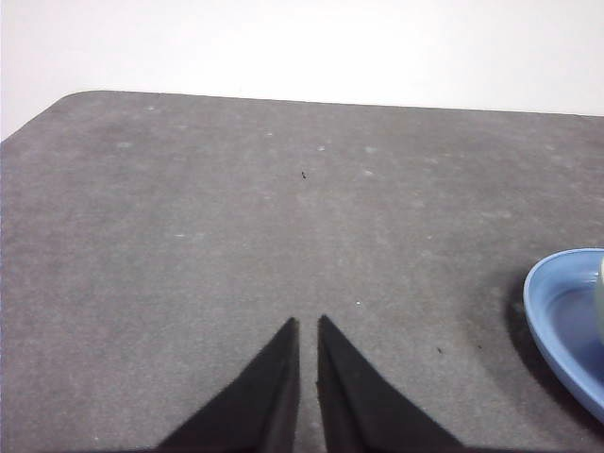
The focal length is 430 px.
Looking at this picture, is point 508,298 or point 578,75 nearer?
point 508,298

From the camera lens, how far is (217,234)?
0.36 metres

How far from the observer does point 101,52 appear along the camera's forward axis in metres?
0.63

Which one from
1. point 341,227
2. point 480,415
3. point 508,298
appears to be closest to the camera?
point 480,415

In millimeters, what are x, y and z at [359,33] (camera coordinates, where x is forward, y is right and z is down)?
(642, 74, -289)

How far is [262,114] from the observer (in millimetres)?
632

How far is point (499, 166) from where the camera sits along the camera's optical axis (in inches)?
21.19

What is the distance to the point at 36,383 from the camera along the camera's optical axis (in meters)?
0.23

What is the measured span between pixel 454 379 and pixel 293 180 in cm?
26.9

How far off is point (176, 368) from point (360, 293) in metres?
0.14

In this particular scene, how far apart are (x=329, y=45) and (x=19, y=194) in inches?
18.15

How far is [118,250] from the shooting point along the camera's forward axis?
336 millimetres

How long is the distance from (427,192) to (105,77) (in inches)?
19.99

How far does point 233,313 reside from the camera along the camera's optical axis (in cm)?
28.9

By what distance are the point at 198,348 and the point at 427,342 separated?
0.480ft

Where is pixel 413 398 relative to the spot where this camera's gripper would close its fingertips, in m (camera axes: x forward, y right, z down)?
(0.122, 0.059, 0.068)

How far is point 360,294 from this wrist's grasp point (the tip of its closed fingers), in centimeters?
19.8

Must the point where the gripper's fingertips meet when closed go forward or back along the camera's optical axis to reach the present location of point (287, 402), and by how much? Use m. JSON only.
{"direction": "back", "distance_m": 0.028}

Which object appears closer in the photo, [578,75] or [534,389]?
[534,389]

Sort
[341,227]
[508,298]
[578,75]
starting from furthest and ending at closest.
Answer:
[578,75]
[341,227]
[508,298]

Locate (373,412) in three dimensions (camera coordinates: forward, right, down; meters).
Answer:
(0.075, 0.011, 0.032)

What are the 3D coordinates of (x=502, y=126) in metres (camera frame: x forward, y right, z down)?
(0.671, 0.301, -0.156)

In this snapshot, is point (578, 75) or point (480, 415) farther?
point (578, 75)

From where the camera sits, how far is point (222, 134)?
1.821 feet

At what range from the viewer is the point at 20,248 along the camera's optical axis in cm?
32.8

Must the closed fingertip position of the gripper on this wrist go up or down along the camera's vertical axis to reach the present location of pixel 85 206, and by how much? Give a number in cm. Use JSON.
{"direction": "up", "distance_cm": 4.8}

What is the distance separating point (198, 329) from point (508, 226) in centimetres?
30.7
